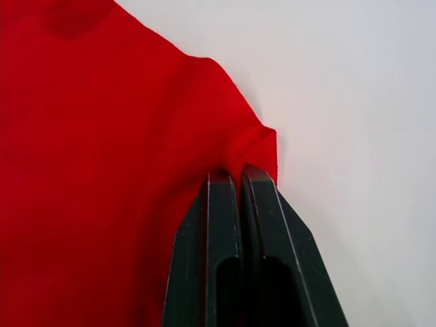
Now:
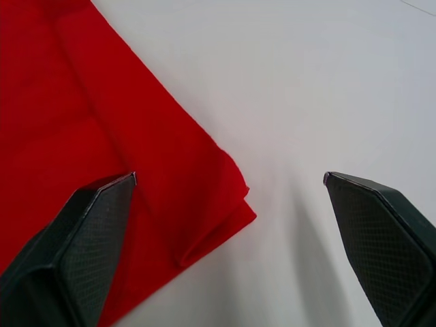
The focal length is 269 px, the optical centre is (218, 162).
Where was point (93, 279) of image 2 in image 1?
on the gripper
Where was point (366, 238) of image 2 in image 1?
on the gripper
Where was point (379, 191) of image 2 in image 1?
on the gripper
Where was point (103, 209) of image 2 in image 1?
on the gripper
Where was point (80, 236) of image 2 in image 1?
on the gripper
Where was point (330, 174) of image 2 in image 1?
on the gripper
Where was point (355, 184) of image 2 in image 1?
on the gripper
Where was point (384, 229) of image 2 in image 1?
on the gripper
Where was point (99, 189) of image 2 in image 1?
on the gripper
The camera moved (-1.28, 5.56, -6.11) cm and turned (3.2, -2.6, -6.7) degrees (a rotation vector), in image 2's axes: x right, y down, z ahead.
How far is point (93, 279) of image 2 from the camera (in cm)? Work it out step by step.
Match in image 1: it moves with the camera, so can't triangulate
Estimated depth ~ 6.5 cm
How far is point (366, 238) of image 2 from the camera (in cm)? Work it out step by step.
Match in image 1: it moves with the camera, so can't triangulate
Estimated depth ~ 7.4 cm
